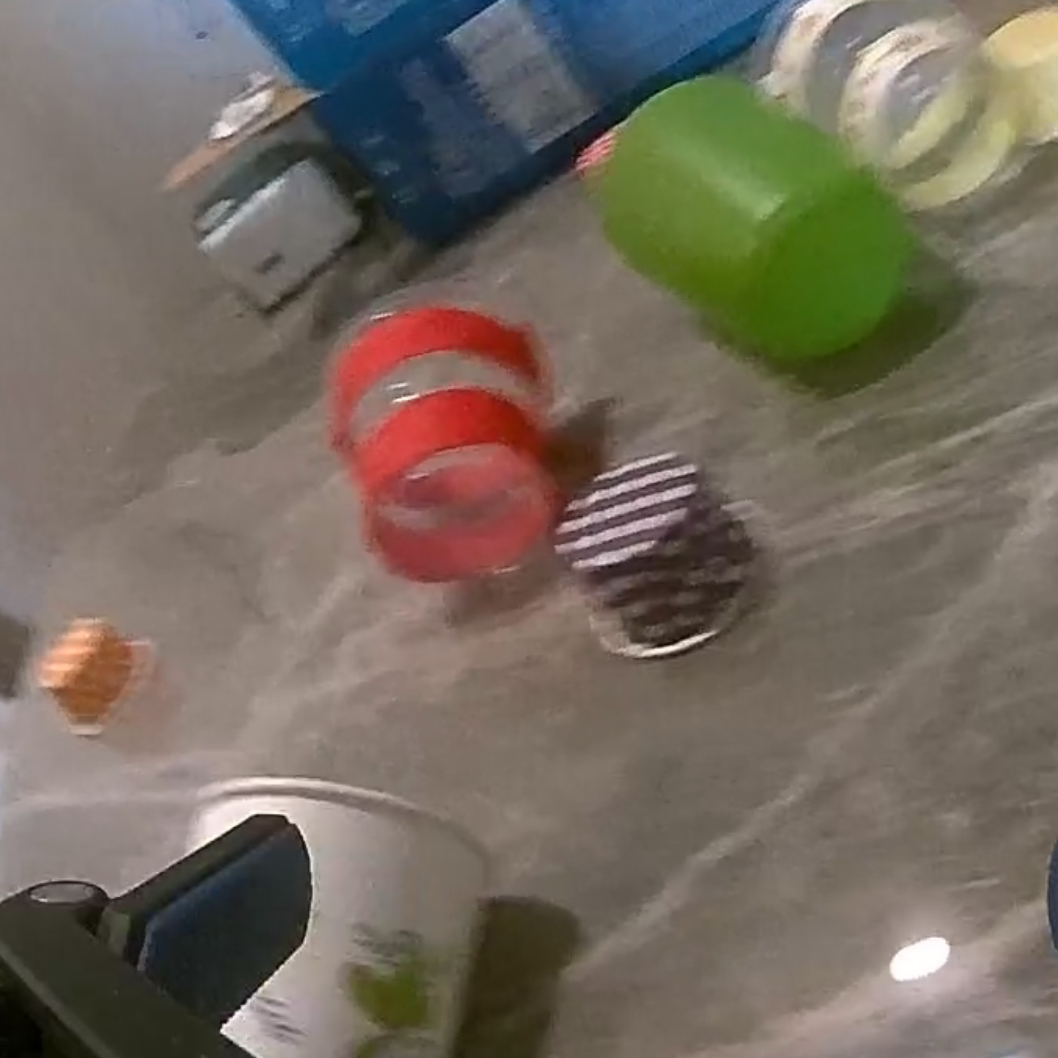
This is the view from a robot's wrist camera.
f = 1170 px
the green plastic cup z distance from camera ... 31.1 cm
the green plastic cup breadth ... 6.4 cm
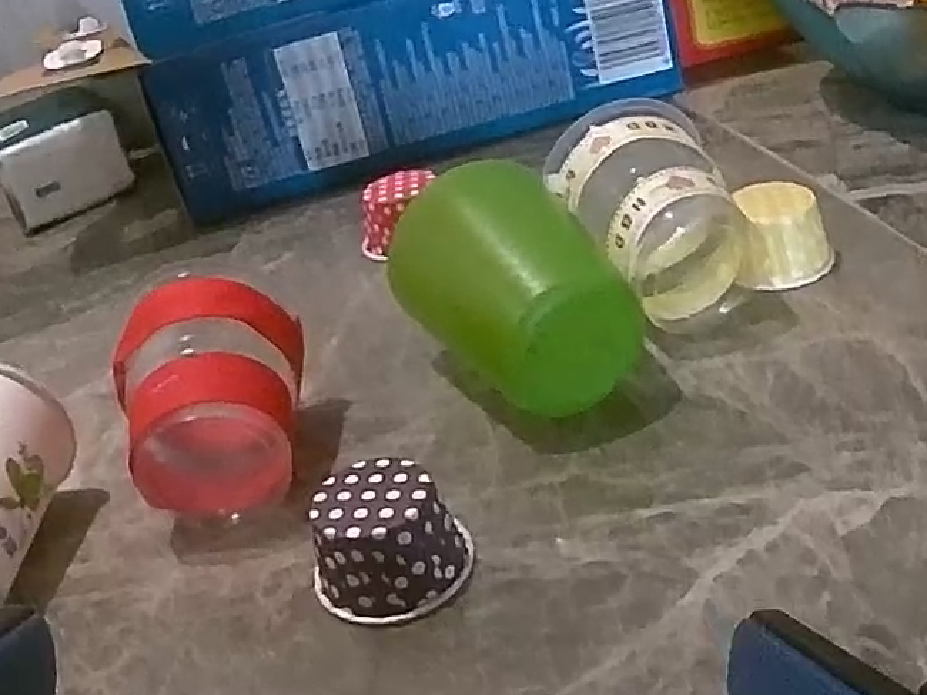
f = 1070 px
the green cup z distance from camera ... 35.9 cm
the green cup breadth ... 6.2 cm
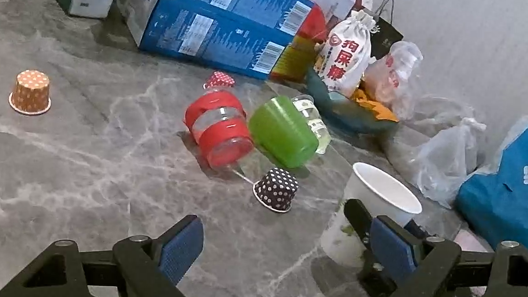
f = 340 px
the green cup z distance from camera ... 45.2 cm
